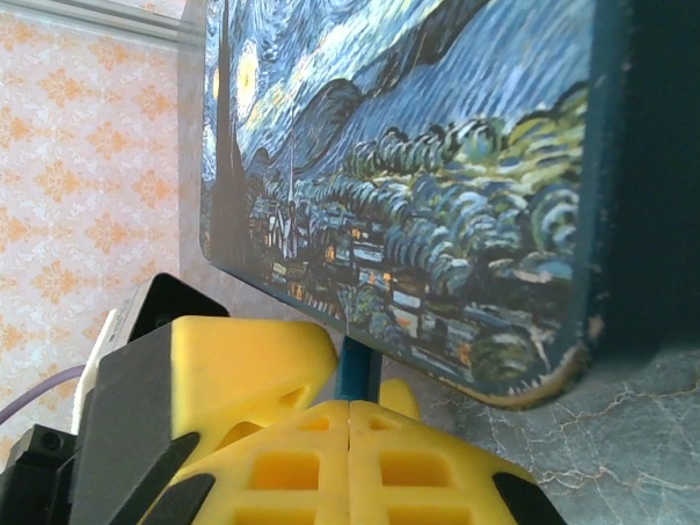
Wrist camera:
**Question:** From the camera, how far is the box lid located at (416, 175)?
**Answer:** 6.5 centimetres

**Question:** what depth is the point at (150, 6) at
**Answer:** 67.9 centimetres

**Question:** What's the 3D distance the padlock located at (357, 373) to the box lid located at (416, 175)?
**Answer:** 5.4 centimetres

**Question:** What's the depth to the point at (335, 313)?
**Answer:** 8.8 centimetres

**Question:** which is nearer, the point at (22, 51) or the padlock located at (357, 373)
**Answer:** the padlock located at (357, 373)

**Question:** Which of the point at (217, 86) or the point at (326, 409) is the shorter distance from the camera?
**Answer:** the point at (326, 409)

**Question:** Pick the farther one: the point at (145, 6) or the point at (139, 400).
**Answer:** the point at (145, 6)

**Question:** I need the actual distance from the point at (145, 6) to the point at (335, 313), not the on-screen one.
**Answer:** 77.9 centimetres

